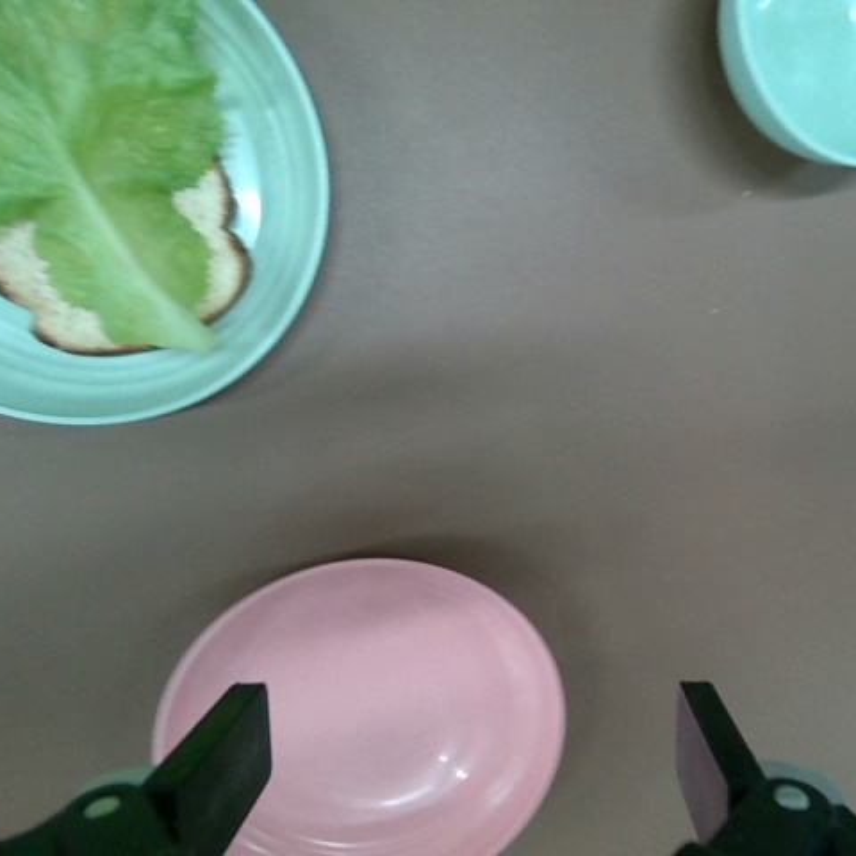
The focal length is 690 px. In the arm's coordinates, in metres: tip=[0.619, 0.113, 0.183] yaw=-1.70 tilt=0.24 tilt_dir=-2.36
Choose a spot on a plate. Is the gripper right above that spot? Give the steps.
Plate: at (416, 699)
Going straight down, the gripper lands at: (424, 474)
Offset right in the picture: about -0.011 m
Offset up in the picture: about -0.124 m
Picture right, in the arm's axes = (cos(yaw), sin(yaw)) = (cos(-1.70), sin(-1.70)) = (-0.129, -0.992)
Picture up, in the arm's axes = (-sin(yaw), cos(yaw)) = (0.992, -0.129)
Move = offset right * picture right + offset up * picture up = -0.011 * (-0.129, -0.992) + (-0.124) * (0.992, -0.129) = (-0.122, 0.027) m
New position = tip + move = (0.619, 0.113) + (-0.122, 0.027) = (0.497, 0.140) m
Distance to move = sqrt((-0.122)^2 + 0.027^2) = 0.125 m
Lined up (within 0.02 m)? 0.125 >= 0.02, so no
